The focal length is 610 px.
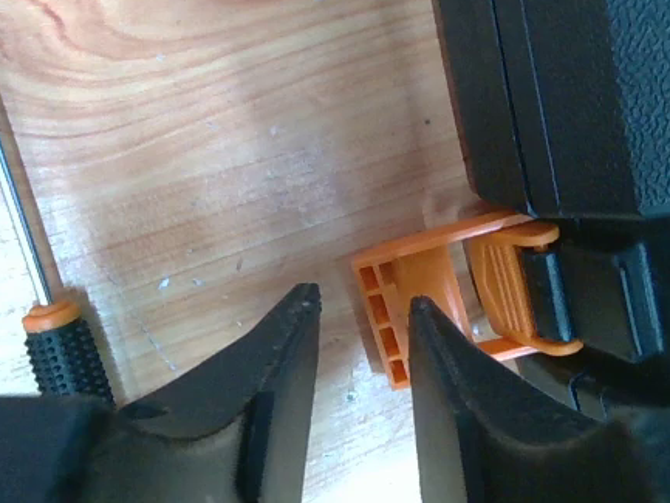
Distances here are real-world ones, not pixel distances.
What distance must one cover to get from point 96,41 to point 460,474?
0.381 ft

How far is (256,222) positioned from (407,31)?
61 mm

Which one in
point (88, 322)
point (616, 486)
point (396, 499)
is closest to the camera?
point (616, 486)

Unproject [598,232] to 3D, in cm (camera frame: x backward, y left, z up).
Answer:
(-12.9, -5.7, 0.4)

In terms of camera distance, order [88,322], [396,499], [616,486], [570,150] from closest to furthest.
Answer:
[616,486], [570,150], [88,322], [396,499]

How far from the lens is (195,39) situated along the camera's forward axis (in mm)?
135

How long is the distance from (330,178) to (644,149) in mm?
72

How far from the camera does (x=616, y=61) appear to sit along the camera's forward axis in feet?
0.34

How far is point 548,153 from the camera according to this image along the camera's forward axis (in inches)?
4.85

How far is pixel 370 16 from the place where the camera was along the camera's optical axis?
146mm

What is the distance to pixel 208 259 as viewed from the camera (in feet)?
0.47

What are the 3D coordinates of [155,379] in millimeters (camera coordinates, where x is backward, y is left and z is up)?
(-144, 42, -30)

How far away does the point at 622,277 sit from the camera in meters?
0.12

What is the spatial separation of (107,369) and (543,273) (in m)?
0.10

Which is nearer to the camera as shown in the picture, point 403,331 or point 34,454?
point 34,454

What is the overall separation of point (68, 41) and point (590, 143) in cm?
10.9

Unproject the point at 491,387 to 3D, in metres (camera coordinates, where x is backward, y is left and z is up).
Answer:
(-0.087, -0.023, -0.020)

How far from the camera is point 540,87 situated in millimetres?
119

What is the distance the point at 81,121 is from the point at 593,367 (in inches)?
5.13

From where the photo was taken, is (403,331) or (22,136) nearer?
(22,136)

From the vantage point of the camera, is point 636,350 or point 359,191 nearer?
point 636,350

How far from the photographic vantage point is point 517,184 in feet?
0.44

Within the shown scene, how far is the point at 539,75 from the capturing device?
118 millimetres
